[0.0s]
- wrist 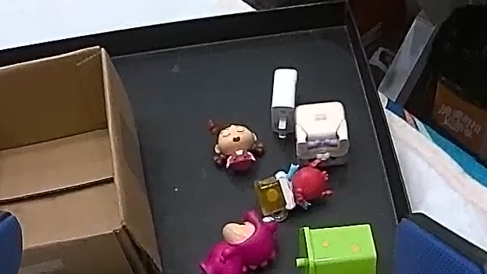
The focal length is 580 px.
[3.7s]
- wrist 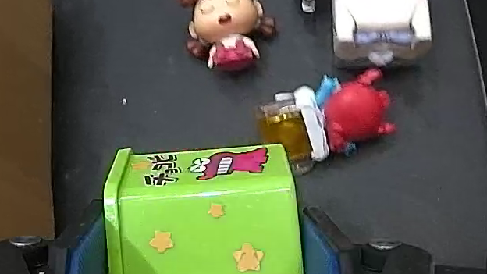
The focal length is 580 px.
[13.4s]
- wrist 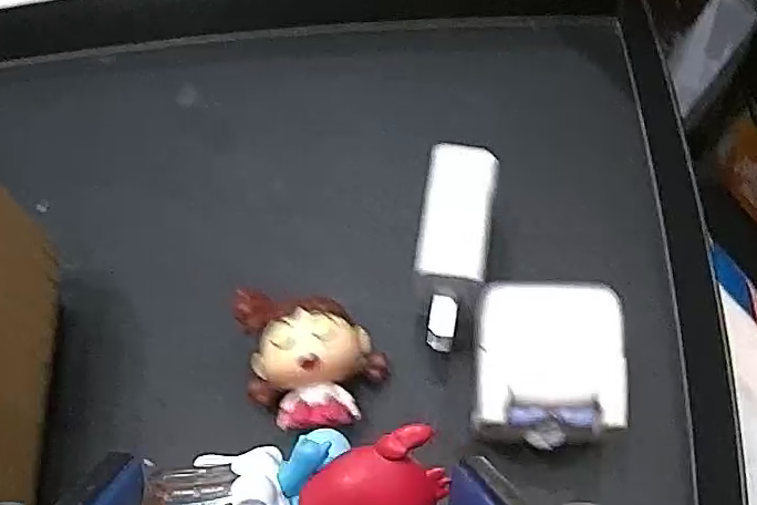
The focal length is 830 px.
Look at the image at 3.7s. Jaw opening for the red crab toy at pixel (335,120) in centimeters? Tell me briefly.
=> About 3.0 cm across.
